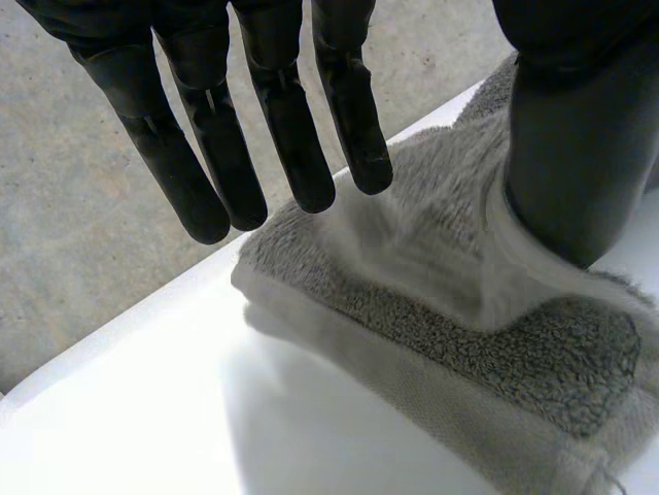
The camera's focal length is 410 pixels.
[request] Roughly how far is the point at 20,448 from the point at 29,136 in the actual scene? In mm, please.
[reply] Close to 367 millimetres.
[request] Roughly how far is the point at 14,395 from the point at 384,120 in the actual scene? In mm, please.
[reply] Close to 621 millimetres.
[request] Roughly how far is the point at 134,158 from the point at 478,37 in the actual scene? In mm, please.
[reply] Close to 601 millimetres.
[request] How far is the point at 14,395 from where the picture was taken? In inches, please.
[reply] 18.1 inches from the camera.
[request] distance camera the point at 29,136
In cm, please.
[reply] The point at 29,136 sits about 48.7 centimetres away.
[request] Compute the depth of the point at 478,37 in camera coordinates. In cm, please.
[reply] I'd estimate 70.3 centimetres.
